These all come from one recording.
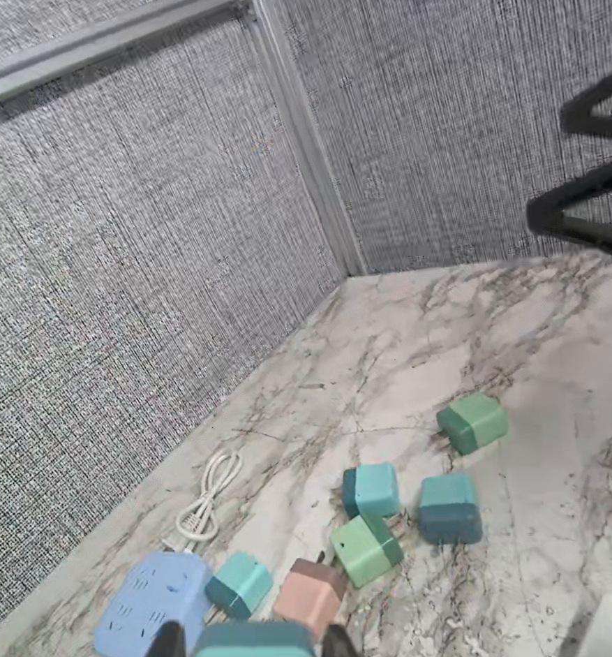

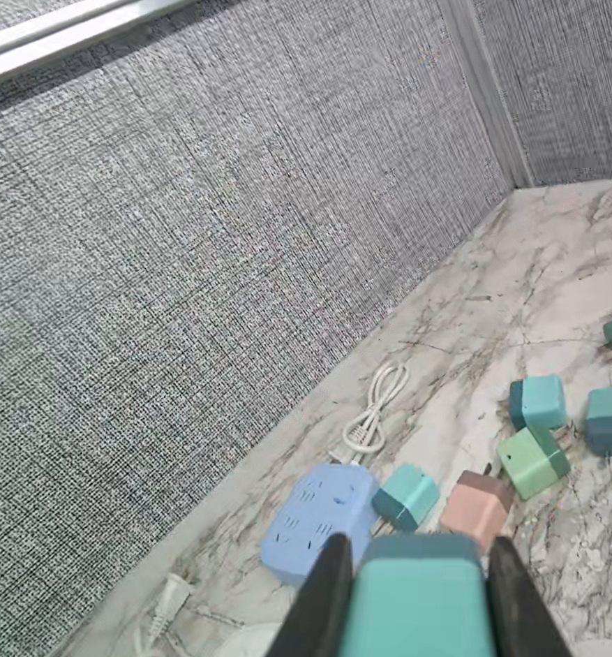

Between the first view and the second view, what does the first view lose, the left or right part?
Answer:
left
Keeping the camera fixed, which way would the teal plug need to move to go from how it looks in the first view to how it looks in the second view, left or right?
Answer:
right
